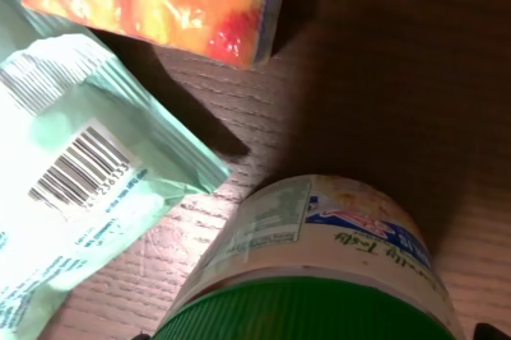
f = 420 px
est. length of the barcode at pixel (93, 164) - 0.9 inches
